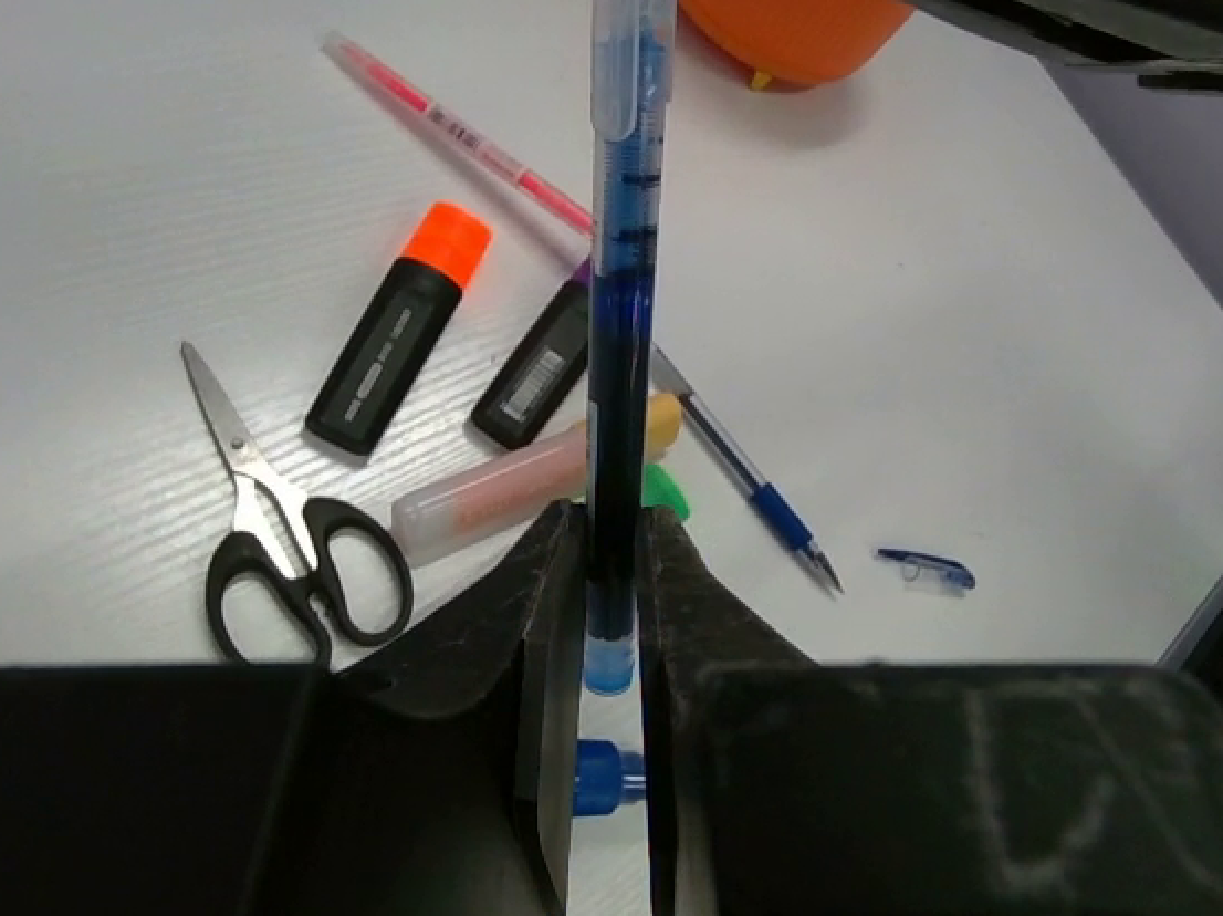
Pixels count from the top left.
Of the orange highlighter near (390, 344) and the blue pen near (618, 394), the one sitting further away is the orange highlighter.
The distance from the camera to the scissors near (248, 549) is 26cm.
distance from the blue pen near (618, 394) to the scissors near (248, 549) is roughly 17cm
